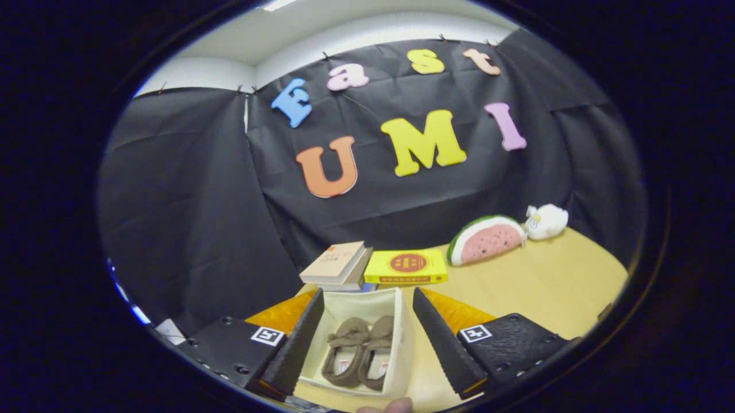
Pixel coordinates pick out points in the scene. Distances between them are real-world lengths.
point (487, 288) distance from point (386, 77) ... 1.13 m
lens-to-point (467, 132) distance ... 0.74 m
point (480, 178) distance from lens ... 0.78 m
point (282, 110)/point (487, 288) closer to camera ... point (487, 288)
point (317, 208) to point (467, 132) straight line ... 0.90 m
